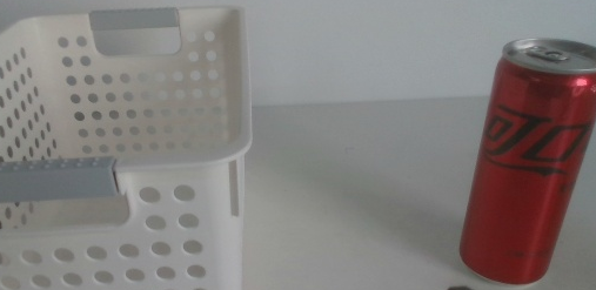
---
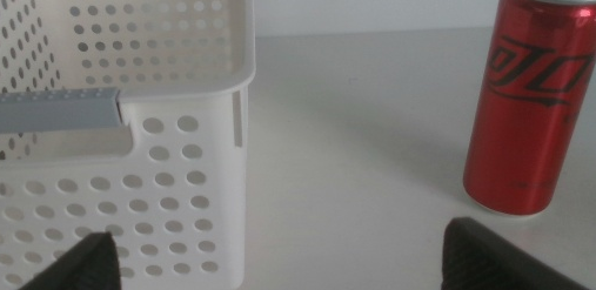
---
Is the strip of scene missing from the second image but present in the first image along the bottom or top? Top.
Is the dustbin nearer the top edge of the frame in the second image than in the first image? Yes.
